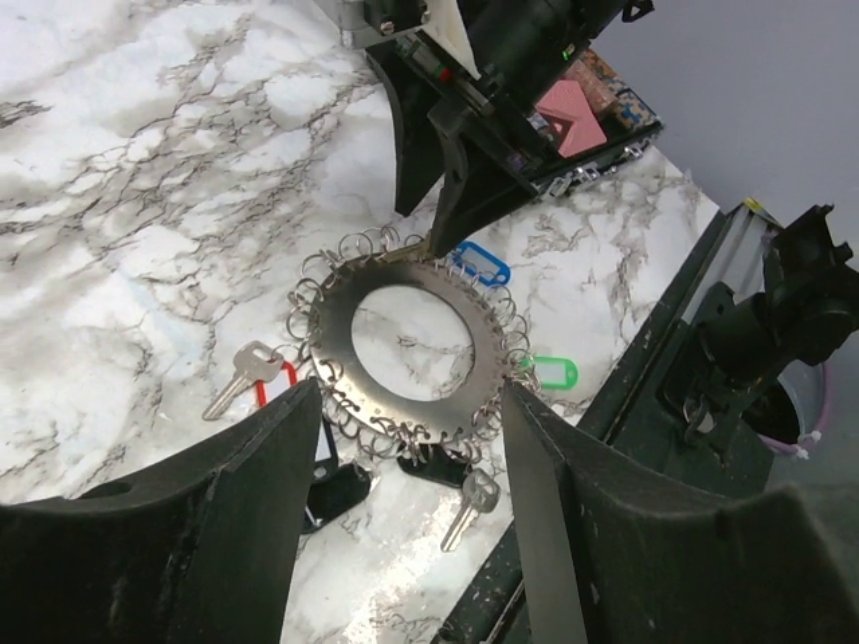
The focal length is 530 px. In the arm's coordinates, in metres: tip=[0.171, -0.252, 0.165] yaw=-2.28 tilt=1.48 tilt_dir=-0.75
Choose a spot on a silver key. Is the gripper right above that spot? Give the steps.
Silver key: pixel (258, 362)
Going straight down, the gripper lands at: (297, 520)
Error right in the image ≈ -0.035 m
Error up in the image ≈ 0.081 m
Image right, in the arm's axes = (cos(yaw), sin(yaw)) = (cos(-2.28), sin(-2.28)) = (-0.651, -0.759)
Image up, in the arm's axes = (-sin(yaw), cos(yaw)) = (0.759, -0.651)
Move = error right * image right + error up * image up = -0.035 * (-0.651, -0.759) + 0.081 * (0.759, -0.651) = (0.084, -0.026) m
Goal = tip + move = (0.171, -0.252) + (0.084, -0.026) = (0.255, -0.278) m
Distance to move = sqrt(0.084^2 + (-0.026)^2) = 0.088 m
Lined up (within 0.02 m)? 0.088 >= 0.02, so no
